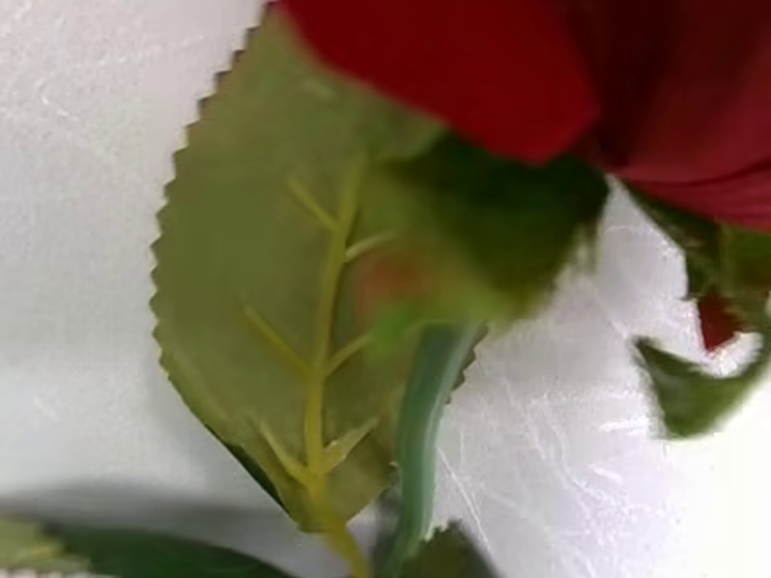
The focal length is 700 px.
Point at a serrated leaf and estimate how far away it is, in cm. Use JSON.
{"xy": [264, 220], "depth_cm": 7.9}
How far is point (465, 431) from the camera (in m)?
0.10
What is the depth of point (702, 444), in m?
0.10
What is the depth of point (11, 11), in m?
0.07
